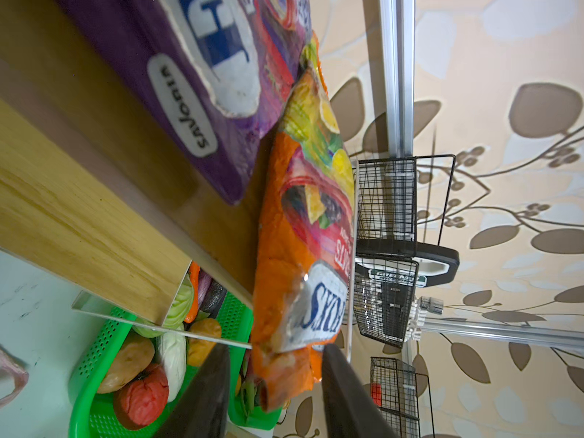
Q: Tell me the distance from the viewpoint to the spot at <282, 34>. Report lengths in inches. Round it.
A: It's about 4 inches away.
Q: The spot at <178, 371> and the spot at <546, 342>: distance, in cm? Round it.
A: The distance is about 98 centimetres.
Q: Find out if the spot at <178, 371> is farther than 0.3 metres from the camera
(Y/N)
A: Y.
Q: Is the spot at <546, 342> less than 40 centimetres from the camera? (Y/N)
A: N.
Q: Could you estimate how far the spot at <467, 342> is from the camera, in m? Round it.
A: It's roughly 0.81 metres from the lens.
